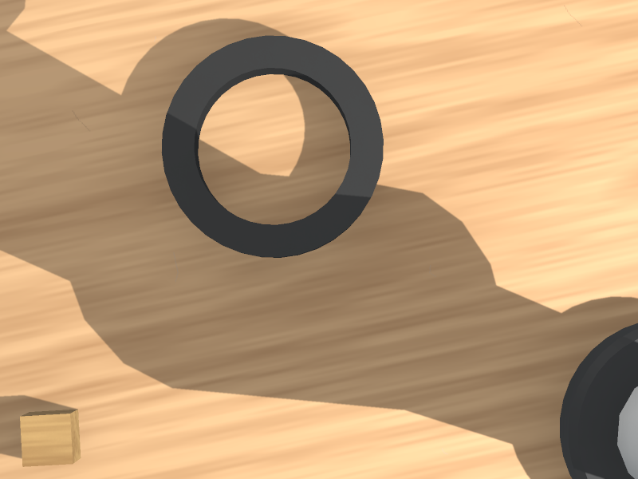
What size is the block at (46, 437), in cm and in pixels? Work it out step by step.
Physical size: about 2.8 cm
Edge pixels: (21, 439), (79, 436)
Apparent size = sqrt((79 - 21)^2 + (439 - 436)^2) = 58 px
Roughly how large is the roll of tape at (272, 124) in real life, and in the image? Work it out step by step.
Physical size: about 10.7 cm
Edge pixels: (272, 36), (272, 257)
Apparent size = 257 - 36 = 221 px
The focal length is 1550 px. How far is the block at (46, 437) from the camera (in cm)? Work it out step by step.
Distance = focal length * physical size / apparent size = 1550 * 2.8 / 58 = 74.8 cm
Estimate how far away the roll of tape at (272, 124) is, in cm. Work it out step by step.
Distance = focal length * physical size / apparent size = 1550 * 10.7 / 221 = 75.0 cm
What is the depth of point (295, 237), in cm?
74.9
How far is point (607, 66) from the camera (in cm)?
77.4
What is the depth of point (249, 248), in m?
0.749
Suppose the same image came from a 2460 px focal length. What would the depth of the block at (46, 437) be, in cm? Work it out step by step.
Distance = focal length * physical size / apparent size = 2460 * 2.8 / 58 = 118.8 cm
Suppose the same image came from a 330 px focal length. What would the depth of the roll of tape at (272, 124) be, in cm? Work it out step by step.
Distance = focal length * physical size / apparent size = 330 * 10.7 / 221 = 16.0 cm
